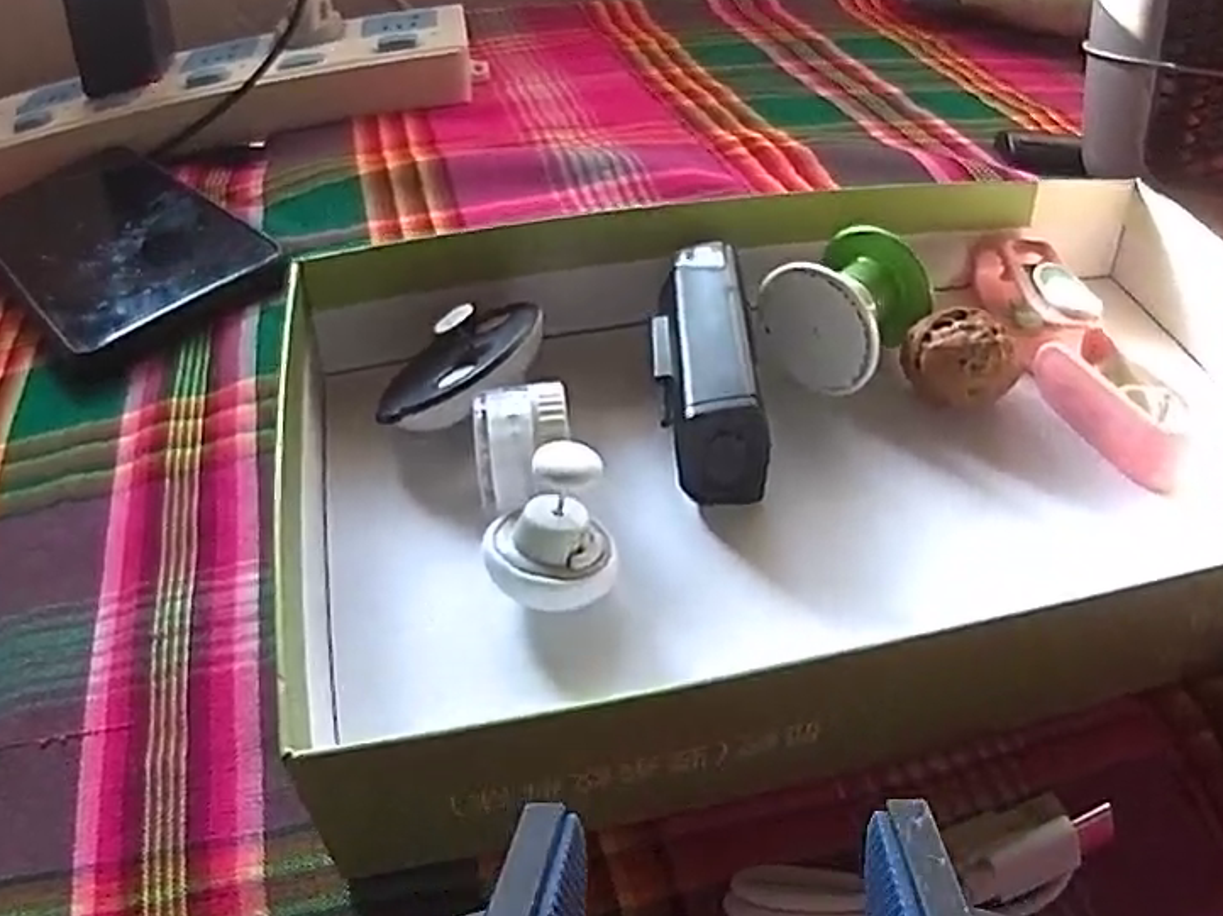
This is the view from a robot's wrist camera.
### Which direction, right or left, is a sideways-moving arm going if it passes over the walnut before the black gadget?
Left.

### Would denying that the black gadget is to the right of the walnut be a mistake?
No.

